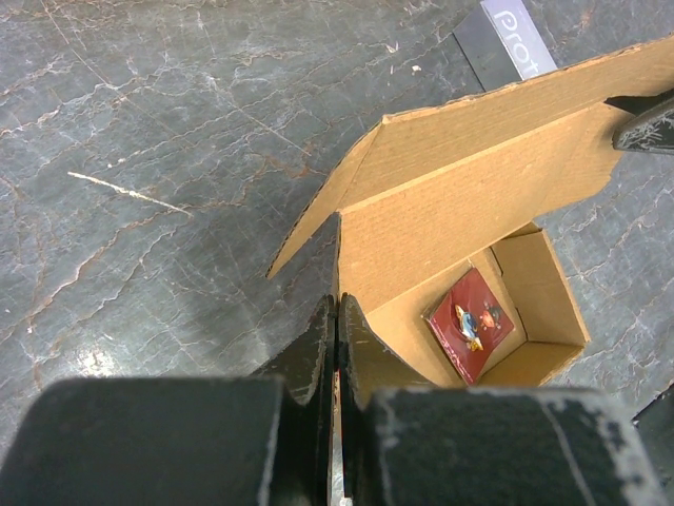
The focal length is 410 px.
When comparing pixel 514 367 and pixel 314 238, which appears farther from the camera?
pixel 514 367

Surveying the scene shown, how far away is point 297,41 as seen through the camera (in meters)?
0.29

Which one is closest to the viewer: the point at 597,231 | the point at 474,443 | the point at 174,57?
the point at 474,443

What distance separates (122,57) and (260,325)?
0.18 m

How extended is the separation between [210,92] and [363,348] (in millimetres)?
230

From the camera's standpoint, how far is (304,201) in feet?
0.92

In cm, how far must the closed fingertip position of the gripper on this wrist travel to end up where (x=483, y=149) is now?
8.7

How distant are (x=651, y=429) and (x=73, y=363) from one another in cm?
46.4

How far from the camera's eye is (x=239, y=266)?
0.26m

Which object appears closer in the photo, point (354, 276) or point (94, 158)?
point (354, 276)

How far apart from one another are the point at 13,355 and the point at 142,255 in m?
0.08

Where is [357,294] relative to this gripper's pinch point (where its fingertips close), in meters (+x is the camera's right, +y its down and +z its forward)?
(0.009, 0.000, 0.047)

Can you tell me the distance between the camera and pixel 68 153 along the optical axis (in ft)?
0.76

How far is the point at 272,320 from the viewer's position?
0.26m

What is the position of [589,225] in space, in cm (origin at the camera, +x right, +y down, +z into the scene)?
(22.8, -2.7, 38.1)

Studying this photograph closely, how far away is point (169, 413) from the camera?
0.03 m

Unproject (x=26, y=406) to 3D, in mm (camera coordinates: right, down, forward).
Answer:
(-162, 78, 209)

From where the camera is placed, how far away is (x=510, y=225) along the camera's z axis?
9.78 inches

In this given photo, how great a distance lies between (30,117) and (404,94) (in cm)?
24.6

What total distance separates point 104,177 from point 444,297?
0.765 feet

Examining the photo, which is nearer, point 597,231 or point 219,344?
point 219,344

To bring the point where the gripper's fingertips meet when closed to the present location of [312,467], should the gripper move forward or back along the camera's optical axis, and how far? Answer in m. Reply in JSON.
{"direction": "back", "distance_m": 0.091}

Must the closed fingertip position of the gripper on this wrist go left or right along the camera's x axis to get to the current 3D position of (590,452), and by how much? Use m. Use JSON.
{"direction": "right", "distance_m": 0.021}

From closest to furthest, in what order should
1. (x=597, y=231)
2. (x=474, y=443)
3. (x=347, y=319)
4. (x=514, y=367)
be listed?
(x=474, y=443)
(x=347, y=319)
(x=514, y=367)
(x=597, y=231)

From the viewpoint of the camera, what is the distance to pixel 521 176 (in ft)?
0.69

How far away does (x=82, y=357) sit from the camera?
22.0 centimetres

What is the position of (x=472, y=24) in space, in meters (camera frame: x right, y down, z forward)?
(0.104, -0.185, 0.330)
